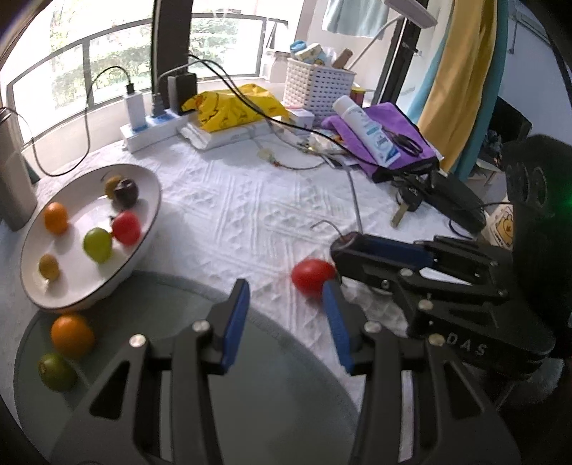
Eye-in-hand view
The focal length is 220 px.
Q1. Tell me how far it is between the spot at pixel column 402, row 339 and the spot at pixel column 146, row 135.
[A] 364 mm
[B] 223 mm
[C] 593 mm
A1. A

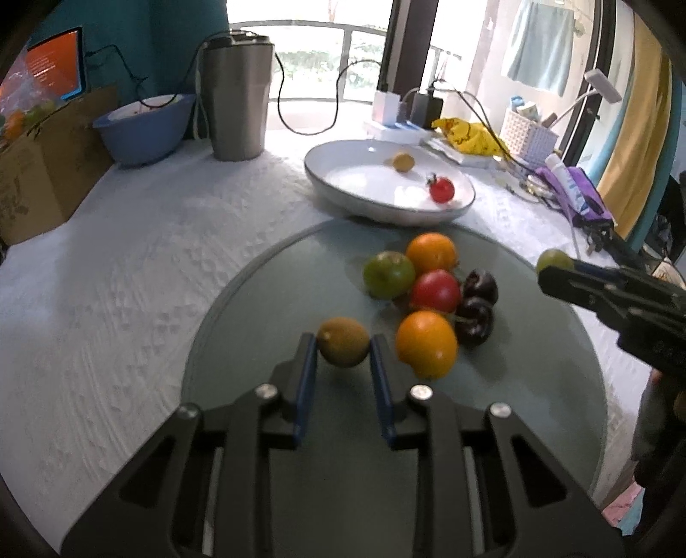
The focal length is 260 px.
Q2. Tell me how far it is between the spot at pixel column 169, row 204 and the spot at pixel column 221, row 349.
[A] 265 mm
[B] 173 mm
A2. B

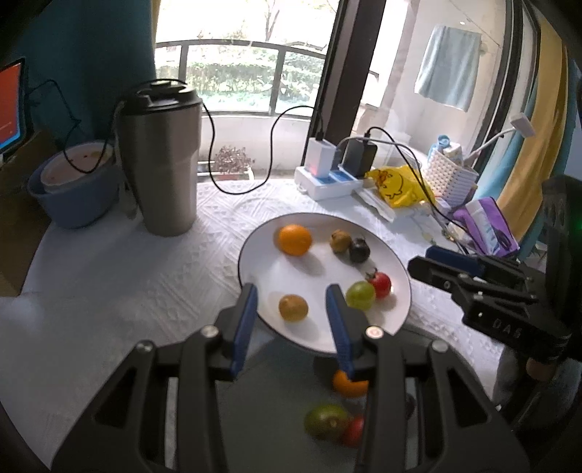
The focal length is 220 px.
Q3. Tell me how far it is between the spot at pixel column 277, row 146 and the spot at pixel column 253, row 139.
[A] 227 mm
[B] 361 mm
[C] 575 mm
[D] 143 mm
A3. A

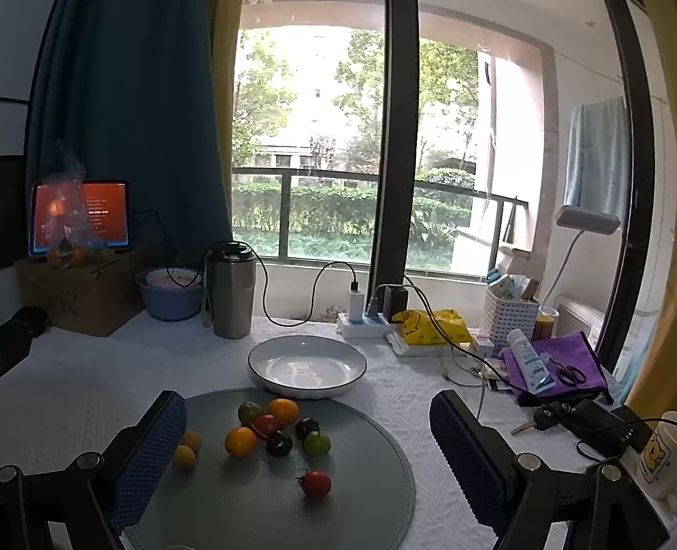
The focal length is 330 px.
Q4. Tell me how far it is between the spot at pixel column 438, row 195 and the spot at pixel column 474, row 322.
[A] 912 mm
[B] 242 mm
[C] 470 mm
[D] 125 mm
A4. A

